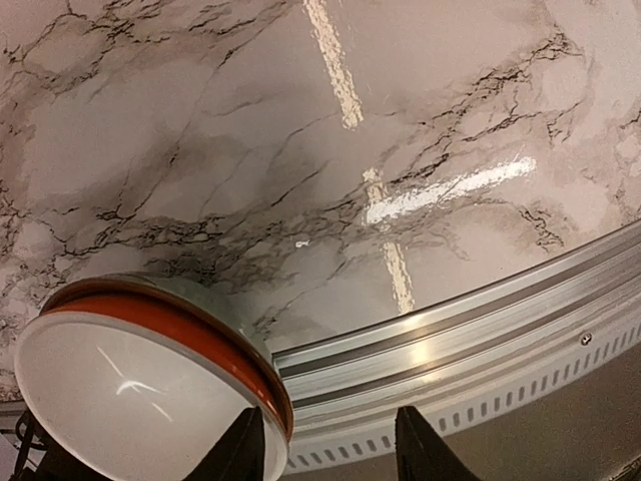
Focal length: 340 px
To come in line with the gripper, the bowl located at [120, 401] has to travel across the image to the right.
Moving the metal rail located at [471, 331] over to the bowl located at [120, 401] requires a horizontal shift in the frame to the left.
